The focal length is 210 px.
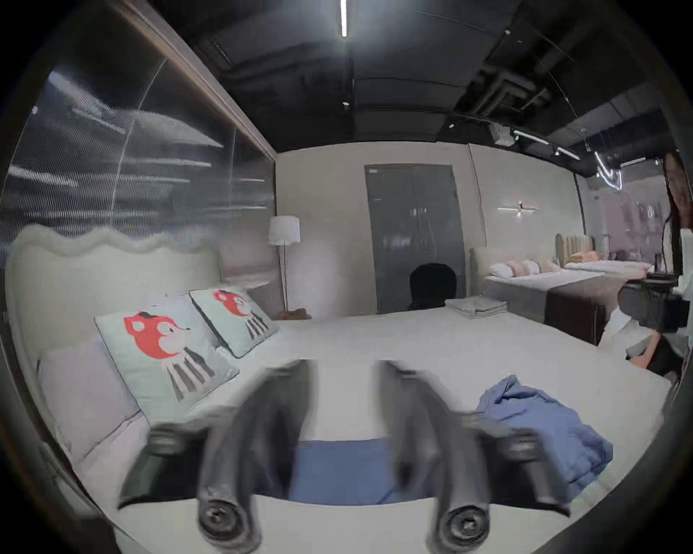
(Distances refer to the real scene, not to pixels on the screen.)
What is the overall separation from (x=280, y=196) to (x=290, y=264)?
1071 millimetres

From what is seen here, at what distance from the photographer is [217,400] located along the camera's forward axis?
0.476 meters

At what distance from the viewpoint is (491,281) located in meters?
2.365

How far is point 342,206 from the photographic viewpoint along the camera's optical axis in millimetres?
2869

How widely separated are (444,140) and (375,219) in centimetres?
196.5

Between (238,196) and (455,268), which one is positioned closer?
(238,196)

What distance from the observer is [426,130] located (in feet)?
7.981

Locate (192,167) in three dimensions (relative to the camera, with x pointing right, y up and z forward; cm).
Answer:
(-115.8, 82.3, 110.9)

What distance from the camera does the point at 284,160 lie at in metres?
2.854

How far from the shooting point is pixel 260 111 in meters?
2.724

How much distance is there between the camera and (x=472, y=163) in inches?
106.66

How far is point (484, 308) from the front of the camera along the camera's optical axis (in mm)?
1026

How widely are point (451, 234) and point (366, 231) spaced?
4.367ft

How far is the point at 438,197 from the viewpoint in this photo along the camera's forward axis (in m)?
2.806

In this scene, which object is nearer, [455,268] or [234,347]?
[234,347]

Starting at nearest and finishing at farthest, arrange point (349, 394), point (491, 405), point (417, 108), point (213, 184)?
point (491, 405) < point (349, 394) < point (213, 184) < point (417, 108)

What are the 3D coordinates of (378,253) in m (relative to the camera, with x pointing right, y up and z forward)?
(0.449, 0.339, 2.919)

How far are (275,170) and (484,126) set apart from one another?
3963mm

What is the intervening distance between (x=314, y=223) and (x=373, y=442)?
284.7 centimetres

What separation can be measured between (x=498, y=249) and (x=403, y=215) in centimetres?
160.7

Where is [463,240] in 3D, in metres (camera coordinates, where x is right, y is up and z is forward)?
(1.815, 0.571, 2.846)

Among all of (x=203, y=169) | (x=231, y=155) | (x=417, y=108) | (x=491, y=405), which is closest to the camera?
(x=491, y=405)

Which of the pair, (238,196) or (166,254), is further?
(238,196)
